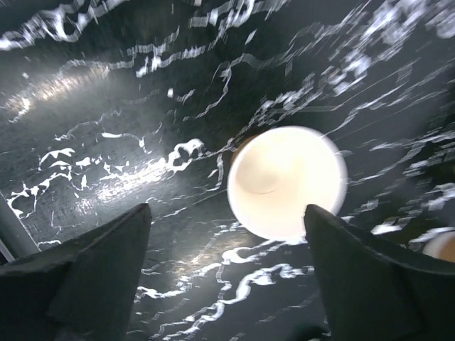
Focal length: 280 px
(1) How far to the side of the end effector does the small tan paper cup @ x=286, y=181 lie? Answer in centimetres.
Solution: 6 centimeters to the right
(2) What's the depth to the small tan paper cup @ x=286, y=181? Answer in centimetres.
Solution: Approx. 30 centimeters
